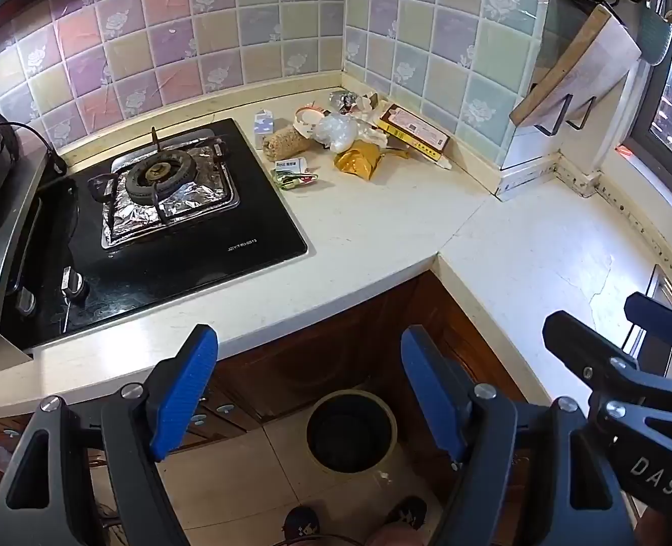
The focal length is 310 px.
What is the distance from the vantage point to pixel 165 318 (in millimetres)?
323

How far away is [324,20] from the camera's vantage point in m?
0.58

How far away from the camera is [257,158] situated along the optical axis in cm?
51.8

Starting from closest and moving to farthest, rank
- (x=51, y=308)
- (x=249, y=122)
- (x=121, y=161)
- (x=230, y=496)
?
(x=51, y=308)
(x=121, y=161)
(x=249, y=122)
(x=230, y=496)

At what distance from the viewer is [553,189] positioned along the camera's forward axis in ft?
1.75

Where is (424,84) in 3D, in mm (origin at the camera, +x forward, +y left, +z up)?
(522, -184, 369)

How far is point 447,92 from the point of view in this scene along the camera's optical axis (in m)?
0.49

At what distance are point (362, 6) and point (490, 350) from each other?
0.75 m

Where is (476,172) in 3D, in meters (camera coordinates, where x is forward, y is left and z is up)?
(0.508, -0.259, 0.177)

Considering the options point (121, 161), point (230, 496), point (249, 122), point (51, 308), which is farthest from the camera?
point (230, 496)

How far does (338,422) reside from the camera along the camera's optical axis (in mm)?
946

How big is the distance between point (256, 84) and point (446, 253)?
59.1cm

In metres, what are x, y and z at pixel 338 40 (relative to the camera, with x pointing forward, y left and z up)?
(0.643, -0.017, 0.595)

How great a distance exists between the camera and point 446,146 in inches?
19.44

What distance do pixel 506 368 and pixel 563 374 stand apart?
0.270ft

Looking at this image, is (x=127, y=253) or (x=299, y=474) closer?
(x=127, y=253)

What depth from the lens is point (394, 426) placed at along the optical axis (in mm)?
763

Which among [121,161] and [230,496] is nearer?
[121,161]

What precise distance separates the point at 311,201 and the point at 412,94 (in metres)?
0.35

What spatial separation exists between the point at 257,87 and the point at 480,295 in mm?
658

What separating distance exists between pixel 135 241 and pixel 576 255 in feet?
2.33

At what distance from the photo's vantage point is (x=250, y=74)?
61.5cm

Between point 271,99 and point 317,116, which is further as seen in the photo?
point 271,99
